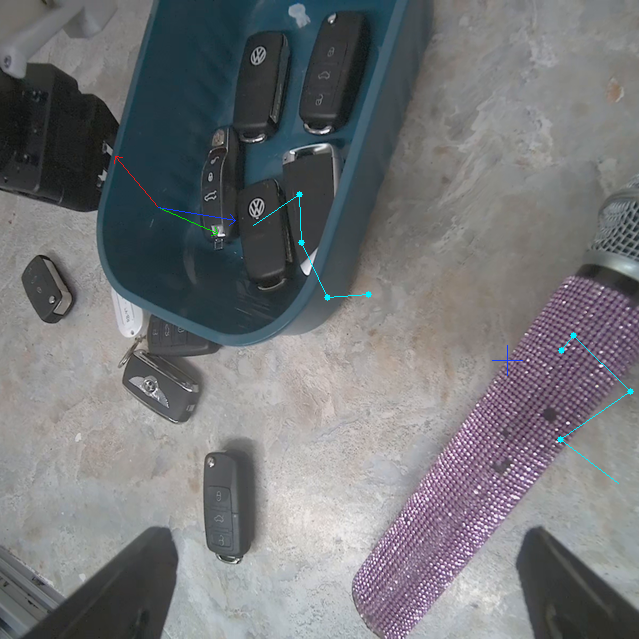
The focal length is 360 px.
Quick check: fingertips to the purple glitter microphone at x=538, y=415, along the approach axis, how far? 60 mm
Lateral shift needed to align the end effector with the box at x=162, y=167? 132 mm to the left
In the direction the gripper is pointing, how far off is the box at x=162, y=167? 215 mm
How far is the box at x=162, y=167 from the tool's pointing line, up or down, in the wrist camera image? 74 mm up
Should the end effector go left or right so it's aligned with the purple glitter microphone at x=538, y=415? right
